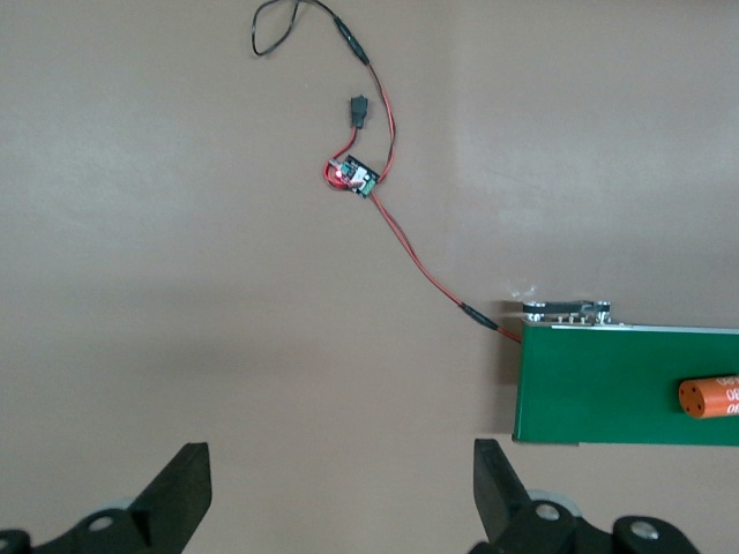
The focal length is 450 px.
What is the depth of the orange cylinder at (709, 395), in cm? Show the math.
Physical size ≈ 4.4 cm
Endpoints: (708, 379), (711, 417)
Apparent size = √((711 - 708)² + (417 - 379)²) = 38 px
Distance from the camera = focal length · physical size / apparent size = 450 · 4.4 / 38 = 52.1 cm
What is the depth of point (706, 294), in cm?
61.1
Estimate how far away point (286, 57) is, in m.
0.56
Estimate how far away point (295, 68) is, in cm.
56.2
